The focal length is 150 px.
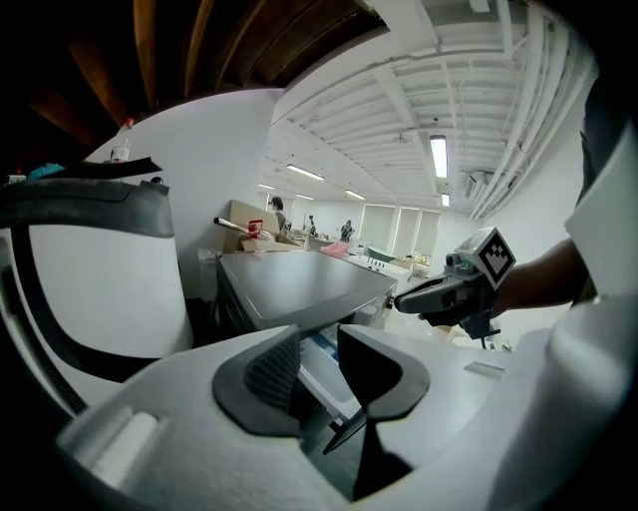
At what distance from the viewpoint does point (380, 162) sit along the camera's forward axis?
3.025 meters

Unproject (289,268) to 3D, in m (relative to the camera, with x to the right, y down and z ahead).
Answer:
(-0.106, 0.060, 0.544)

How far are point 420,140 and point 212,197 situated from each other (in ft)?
8.739

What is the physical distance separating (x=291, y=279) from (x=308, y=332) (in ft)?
0.713

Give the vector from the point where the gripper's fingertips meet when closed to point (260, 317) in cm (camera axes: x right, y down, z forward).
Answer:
(-11.3, 6.6, 14.3)

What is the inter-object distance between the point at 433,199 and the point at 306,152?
427.6 cm

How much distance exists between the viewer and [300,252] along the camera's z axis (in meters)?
0.853

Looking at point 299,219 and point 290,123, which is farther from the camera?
point 299,219

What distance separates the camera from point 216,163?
3.720 ft

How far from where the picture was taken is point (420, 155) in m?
1.948

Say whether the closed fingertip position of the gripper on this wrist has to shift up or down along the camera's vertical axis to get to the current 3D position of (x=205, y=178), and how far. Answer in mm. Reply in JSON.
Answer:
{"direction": "up", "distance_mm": 737}

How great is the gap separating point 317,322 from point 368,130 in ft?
9.177

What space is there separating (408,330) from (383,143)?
126.15 inches

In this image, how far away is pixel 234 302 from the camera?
1.091 feet

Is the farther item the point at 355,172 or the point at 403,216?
the point at 403,216

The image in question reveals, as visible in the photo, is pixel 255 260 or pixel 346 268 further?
pixel 346 268

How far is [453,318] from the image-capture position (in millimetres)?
170

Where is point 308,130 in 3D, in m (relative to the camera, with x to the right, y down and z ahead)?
(-0.175, -2.183, 2.250)

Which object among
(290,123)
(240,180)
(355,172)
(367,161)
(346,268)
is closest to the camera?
(346,268)

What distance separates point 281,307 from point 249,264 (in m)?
0.282

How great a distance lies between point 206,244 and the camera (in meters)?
1.294

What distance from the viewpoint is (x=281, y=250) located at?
3.189 ft

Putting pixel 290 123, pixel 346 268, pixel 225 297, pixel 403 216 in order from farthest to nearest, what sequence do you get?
pixel 403 216
pixel 290 123
pixel 346 268
pixel 225 297

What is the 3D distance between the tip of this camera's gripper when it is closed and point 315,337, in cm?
21.4

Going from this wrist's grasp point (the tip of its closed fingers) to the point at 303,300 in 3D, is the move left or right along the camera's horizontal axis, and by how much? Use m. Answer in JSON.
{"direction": "left", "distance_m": 0.043}

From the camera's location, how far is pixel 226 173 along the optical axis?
48.80 inches

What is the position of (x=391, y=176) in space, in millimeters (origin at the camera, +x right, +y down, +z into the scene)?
(1993, -2090, 3626)
